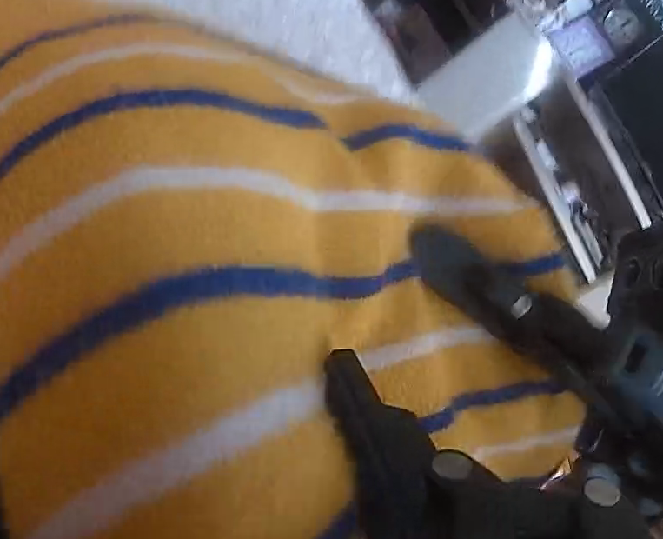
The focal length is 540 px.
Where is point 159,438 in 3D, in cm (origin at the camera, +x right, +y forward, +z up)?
(-2.8, 8.4, -2.9)

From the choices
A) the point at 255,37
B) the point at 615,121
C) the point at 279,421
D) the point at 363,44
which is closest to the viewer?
the point at 279,421

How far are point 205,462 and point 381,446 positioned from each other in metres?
0.032

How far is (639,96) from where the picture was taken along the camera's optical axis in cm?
164.7

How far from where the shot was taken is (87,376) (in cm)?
8.5

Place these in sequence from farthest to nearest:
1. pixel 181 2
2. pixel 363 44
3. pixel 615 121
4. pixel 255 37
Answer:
pixel 615 121
pixel 363 44
pixel 255 37
pixel 181 2

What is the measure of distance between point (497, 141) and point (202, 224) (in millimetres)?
1771

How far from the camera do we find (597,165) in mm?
1609

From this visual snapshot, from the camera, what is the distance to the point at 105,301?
90 mm

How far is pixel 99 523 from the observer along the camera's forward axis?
3.02 inches

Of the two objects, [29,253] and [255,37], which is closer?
[29,253]

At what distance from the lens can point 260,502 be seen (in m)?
0.085

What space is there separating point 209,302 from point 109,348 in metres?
0.020

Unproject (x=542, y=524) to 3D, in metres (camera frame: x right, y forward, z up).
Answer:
(0.038, 0.079, -0.043)

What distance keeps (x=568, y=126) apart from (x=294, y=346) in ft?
5.956

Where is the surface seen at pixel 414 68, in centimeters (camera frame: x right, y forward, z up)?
(39.6, 221.1, 85.8)

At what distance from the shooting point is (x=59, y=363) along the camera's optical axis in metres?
0.086

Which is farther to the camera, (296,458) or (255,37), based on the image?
(255,37)

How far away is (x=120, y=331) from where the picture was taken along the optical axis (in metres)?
0.089

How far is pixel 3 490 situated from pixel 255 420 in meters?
0.048

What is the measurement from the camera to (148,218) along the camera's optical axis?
9.7cm
